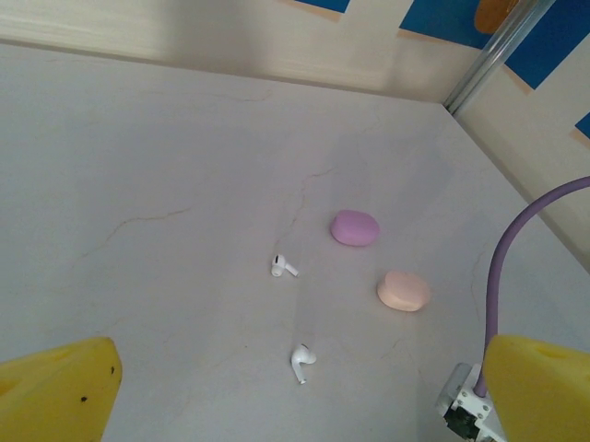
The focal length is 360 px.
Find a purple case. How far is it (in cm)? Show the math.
Location: (355, 227)
Edge pixels: (330, 228), (379, 228)
Size in pixels = 379 - 330 = 49 px
Real size ≈ 6.2 cm
Depth = focal length * real size / size in pixels = 360 * 6.2 / 49 = 45.6 cm
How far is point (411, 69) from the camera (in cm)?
76.4
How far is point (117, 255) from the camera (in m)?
0.334
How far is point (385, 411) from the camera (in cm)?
33.2
